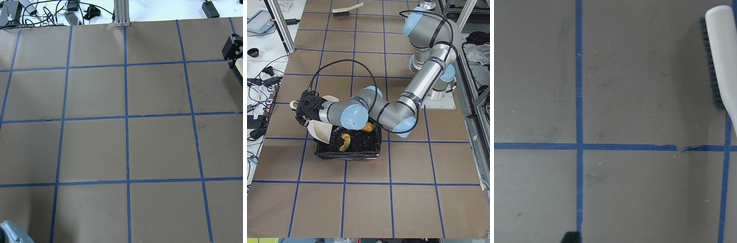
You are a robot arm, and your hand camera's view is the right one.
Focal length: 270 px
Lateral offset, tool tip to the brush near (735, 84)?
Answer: Right 11.7 centimeters.
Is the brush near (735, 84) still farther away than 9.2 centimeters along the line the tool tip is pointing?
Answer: Yes.
